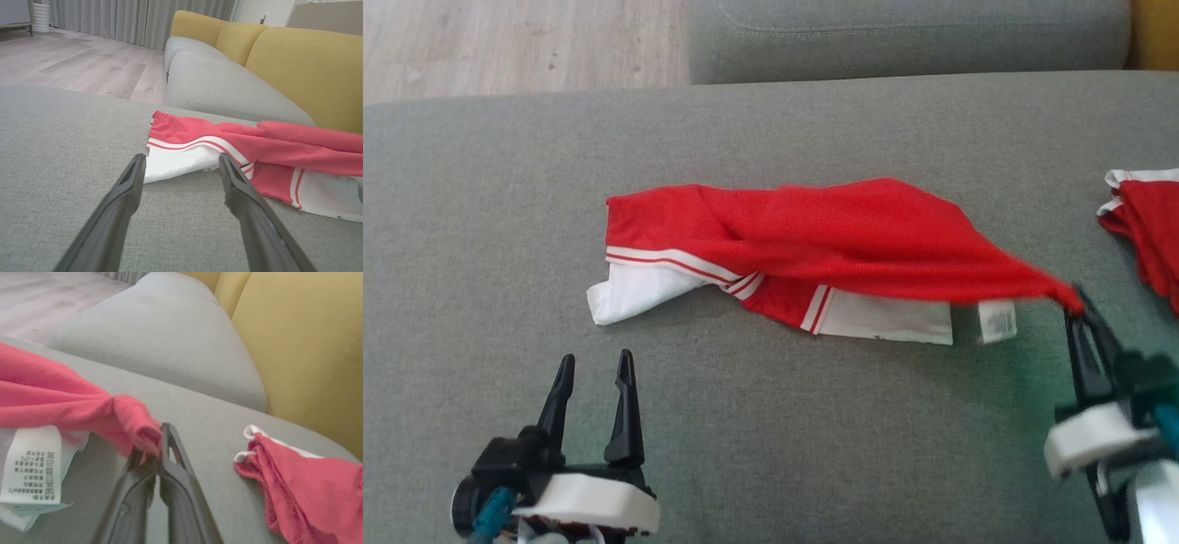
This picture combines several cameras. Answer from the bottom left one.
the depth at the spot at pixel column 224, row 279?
Roughly 83.0 inches.
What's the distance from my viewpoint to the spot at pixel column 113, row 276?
Roughly 132.4 inches.
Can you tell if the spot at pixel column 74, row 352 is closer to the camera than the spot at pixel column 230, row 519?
Nope.
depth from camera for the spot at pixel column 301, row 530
Roughly 7.7 inches.
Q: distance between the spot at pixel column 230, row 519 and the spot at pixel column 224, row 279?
Roughly 87.5 inches.
